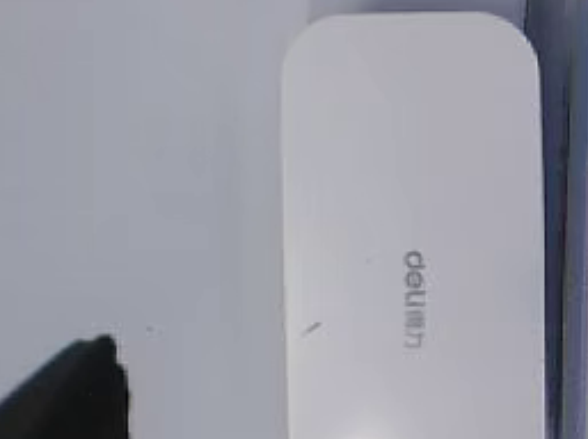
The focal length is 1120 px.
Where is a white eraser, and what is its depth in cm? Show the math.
Location: (412, 145)
Endpoints: (287, 291), (543, 286)
Size in pixels = √((543 - 287)² + (291 - 286)²) = 256 px
True size ≈ 6.1 cm
Distance = focal length · true size / size in pixels = 1120 · 6.1 / 256 = 26.7 cm
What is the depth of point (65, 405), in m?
0.100
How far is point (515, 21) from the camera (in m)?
0.294
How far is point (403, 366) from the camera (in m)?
0.268
